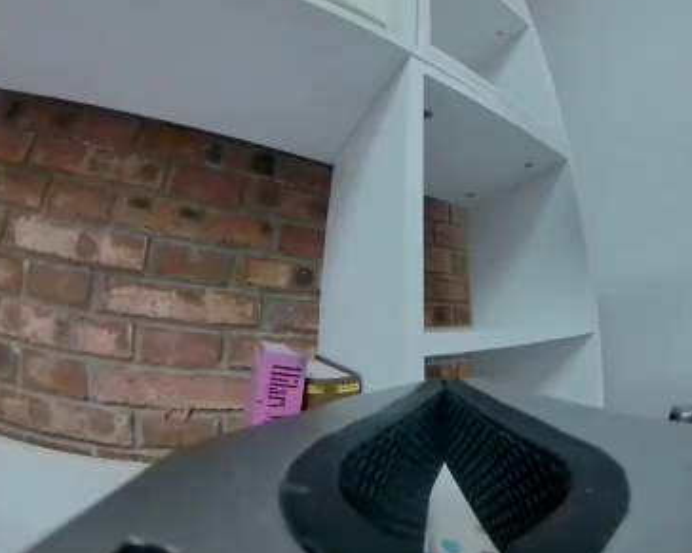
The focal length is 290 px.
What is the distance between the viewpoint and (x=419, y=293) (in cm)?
18.9

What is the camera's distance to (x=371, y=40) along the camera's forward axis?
0.696ft

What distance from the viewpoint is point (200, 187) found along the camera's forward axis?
43.6 cm

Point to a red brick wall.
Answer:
[111, 270]

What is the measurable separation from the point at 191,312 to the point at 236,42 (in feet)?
1.127

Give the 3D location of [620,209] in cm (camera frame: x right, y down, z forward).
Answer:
(62.8, -14.5, 45.6)

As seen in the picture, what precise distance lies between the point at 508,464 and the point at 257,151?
0.523 metres

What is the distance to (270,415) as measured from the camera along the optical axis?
0.198m

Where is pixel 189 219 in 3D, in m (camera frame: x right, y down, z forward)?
(-0.238, -0.079, 0.427)

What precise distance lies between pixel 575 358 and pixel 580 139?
64.7 centimetres

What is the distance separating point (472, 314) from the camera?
19.00 inches

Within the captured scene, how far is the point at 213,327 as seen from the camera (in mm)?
426

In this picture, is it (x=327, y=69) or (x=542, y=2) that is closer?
(x=327, y=69)

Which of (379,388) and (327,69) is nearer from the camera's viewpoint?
(379,388)

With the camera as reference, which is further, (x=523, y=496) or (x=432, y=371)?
(x=432, y=371)

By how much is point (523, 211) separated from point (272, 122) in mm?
390

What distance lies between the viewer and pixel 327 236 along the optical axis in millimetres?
389

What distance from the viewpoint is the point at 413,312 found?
0.186 metres
